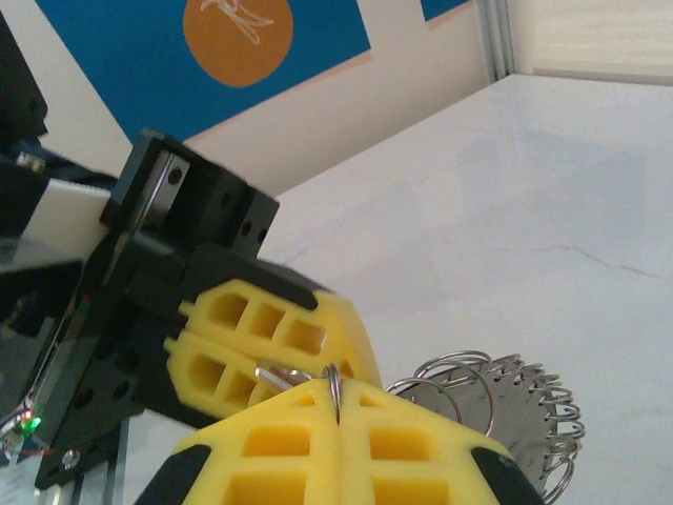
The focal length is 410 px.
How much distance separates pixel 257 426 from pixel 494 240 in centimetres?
36.1

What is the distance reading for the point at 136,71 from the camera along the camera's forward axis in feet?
1.900

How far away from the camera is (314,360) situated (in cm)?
12.2

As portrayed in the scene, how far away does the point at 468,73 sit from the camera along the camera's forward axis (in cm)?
76.4

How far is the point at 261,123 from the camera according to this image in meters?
0.670

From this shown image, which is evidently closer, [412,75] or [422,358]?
[422,358]

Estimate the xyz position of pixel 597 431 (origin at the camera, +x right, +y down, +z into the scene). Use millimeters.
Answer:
(147, 100, 229)

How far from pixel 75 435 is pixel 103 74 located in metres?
0.586

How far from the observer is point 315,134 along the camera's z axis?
70.9cm

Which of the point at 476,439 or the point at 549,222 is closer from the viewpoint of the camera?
the point at 476,439

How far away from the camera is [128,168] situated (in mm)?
129

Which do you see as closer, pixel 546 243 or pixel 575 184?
pixel 546 243

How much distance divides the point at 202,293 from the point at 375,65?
2.207 ft

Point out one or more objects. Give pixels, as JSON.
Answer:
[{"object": "keyring", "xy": [521, 405]}]

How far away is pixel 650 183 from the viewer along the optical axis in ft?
1.225

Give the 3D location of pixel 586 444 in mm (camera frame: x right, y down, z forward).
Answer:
(139, 106, 226)

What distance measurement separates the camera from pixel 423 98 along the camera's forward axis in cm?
75.2

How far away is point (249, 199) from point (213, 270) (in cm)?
5.0
